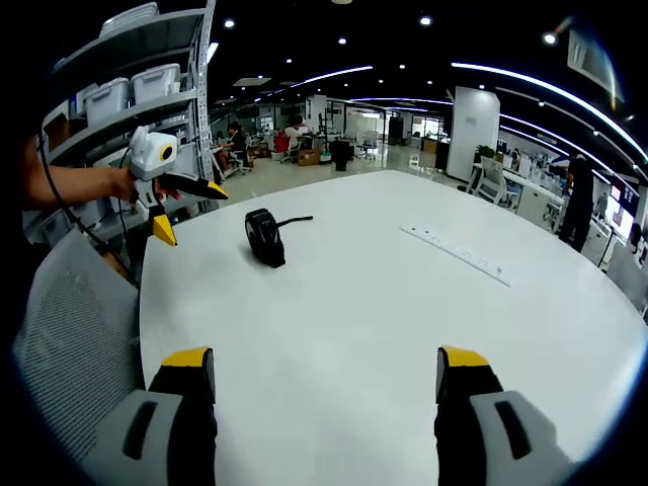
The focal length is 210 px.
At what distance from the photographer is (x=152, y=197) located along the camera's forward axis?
23.1 cm

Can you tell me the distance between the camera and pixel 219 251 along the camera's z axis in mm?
415

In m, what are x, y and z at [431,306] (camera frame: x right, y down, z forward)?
(0.159, 0.085, 0.290)

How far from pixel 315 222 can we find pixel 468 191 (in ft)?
10.294

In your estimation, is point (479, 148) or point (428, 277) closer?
point (428, 277)

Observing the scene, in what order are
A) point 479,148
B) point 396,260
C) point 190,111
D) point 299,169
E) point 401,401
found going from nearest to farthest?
point 401,401 < point 396,260 < point 190,111 < point 479,148 < point 299,169

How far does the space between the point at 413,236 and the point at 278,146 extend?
17.832 feet

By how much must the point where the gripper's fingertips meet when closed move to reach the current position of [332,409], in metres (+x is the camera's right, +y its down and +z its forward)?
(0.001, 0.099, 0.048)

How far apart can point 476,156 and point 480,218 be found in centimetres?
465.9

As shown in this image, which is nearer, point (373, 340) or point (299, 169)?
point (373, 340)

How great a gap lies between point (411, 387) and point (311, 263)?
0.260 metres

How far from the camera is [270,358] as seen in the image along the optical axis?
22.3cm

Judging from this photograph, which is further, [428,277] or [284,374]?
[428,277]

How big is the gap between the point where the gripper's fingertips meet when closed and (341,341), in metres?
0.132

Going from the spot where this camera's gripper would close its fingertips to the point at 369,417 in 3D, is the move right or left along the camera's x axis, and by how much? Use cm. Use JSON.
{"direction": "right", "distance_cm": 3.8}

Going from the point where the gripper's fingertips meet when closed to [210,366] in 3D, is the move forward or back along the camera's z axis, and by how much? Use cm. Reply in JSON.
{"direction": "back", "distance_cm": 3.7}

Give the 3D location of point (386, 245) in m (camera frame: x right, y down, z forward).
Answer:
(0.123, -0.009, 0.434)

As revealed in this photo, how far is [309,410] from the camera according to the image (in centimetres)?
17.2

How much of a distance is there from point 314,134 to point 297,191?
516.1 cm

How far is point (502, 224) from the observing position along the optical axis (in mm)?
558

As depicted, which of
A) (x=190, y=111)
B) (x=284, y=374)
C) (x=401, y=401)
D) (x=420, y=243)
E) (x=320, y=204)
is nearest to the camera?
(x=401, y=401)

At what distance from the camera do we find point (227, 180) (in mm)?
3969

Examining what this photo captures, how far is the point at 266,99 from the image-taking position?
505.0 centimetres

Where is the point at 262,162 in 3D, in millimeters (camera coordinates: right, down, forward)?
(-1742, -2371, 5285)

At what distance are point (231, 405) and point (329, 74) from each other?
6.182m

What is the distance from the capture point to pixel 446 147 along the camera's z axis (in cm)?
448.0

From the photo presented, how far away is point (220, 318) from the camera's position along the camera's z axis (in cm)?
26.9
